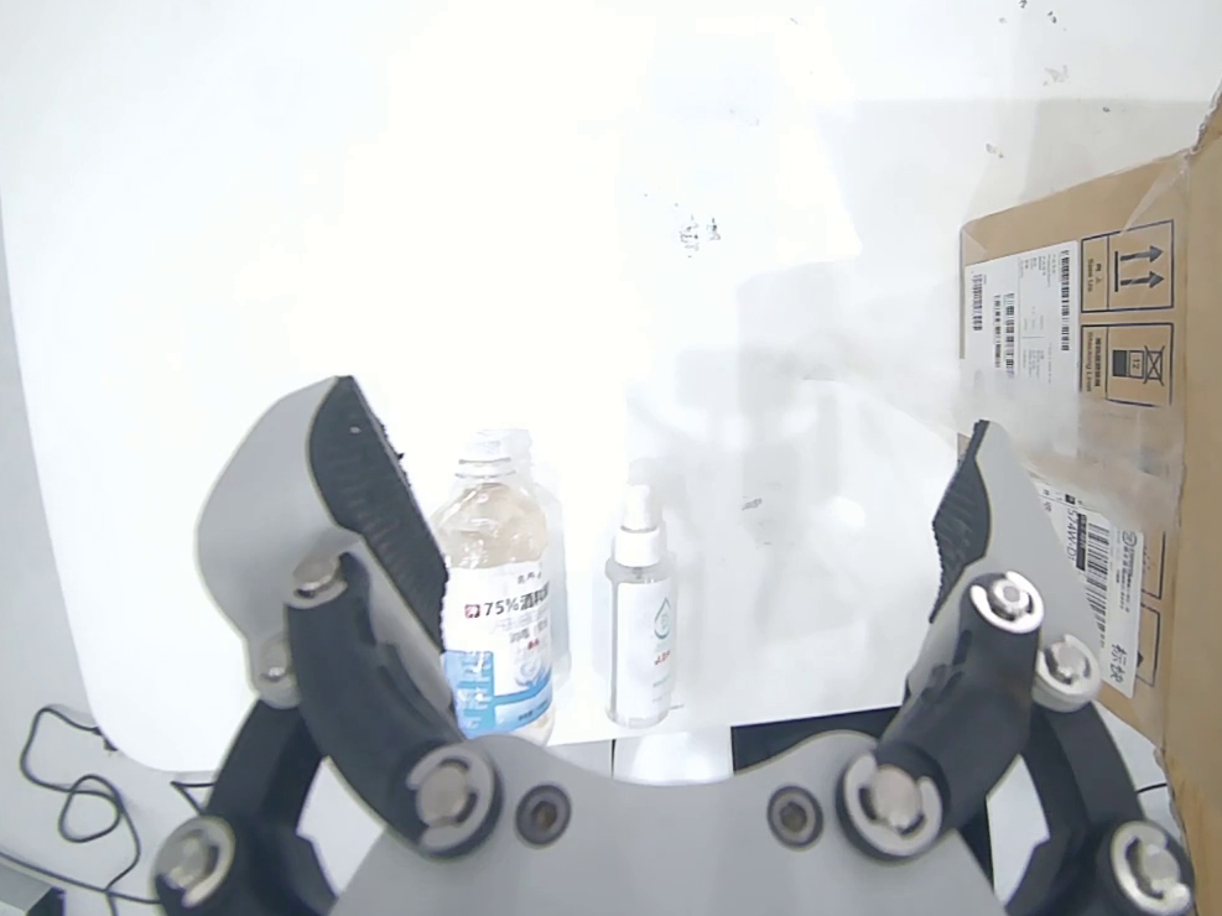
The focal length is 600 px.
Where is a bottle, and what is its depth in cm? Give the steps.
Pixel: (638, 571)
Endpoints: (639, 485), (642, 727)
Apparent size = √((642 - 639)² + (727 - 485)²) = 242 px
True size ≈ 14.0 cm
Depth = focal length × true size / apparent size = 600 × 14.0 / 242 = 34.7 cm
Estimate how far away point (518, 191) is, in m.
0.34
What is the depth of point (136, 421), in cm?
33.4
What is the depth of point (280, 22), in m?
0.32
